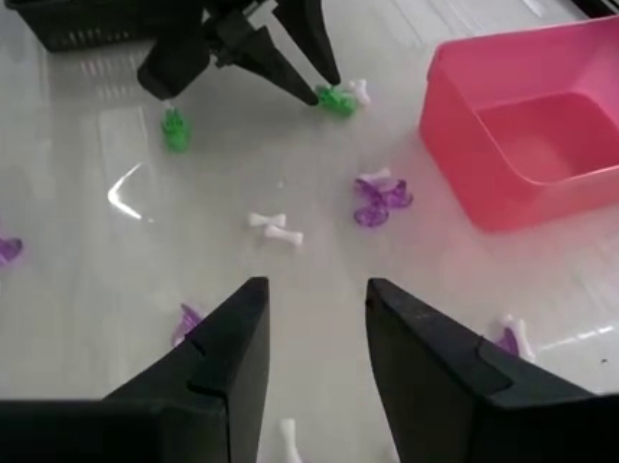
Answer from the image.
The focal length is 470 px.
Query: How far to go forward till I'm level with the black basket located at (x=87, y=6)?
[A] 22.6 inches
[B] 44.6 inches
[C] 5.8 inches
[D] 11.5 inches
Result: D
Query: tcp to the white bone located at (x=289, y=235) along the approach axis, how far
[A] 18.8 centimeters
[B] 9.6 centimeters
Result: A
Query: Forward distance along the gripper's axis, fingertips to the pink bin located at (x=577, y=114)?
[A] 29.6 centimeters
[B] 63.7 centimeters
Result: A
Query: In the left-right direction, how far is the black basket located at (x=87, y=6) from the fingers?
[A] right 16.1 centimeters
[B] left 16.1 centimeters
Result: B
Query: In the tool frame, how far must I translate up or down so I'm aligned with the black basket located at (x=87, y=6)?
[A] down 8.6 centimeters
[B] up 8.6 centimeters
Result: B
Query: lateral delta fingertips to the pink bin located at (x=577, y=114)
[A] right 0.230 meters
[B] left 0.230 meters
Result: A
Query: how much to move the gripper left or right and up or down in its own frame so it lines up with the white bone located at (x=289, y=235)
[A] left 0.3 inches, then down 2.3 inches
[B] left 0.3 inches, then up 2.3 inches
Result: A
